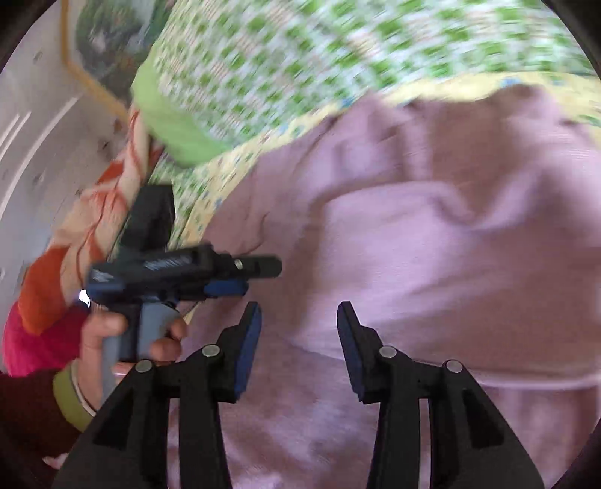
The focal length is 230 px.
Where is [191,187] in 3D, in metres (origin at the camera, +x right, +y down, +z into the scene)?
(-0.292, -0.165, 0.566)

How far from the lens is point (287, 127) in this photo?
363 mm

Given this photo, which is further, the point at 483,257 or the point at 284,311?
the point at 284,311

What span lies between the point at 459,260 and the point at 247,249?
22.8cm

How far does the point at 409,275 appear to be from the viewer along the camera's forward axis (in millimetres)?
148

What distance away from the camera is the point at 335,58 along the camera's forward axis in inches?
8.83

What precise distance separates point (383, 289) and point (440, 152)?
12.2 centimetres

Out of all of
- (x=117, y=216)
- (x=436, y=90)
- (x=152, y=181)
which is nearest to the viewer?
(x=436, y=90)

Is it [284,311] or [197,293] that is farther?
[284,311]

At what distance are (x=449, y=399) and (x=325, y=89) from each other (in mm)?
365

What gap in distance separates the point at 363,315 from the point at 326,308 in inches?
1.19

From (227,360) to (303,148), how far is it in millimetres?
275

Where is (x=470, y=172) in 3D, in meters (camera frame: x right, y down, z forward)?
(0.130, -0.057, 0.132)

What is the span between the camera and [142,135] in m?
0.519

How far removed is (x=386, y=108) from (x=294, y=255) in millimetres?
193

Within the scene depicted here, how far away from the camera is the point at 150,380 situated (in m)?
0.057

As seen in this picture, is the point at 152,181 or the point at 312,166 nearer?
the point at 312,166

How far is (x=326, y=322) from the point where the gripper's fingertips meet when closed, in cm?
4.8

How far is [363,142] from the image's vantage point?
215mm

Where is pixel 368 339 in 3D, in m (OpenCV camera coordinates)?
(0.028, 0.036, 0.084)

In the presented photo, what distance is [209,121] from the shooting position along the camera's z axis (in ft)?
1.392

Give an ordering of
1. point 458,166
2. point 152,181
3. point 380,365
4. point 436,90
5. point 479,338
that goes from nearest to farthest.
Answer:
point 380,365
point 479,338
point 458,166
point 436,90
point 152,181

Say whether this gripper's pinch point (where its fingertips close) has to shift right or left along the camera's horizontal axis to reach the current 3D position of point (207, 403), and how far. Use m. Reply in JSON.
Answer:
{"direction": "left", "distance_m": 0.028}

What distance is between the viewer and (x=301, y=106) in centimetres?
33.1

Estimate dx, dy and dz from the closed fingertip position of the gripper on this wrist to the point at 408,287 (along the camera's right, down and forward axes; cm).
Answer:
(7.6, -0.9, 1.6)

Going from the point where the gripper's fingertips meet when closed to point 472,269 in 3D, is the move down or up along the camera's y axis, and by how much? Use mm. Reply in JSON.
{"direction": "up", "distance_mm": 23}

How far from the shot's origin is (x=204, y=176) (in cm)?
57.0
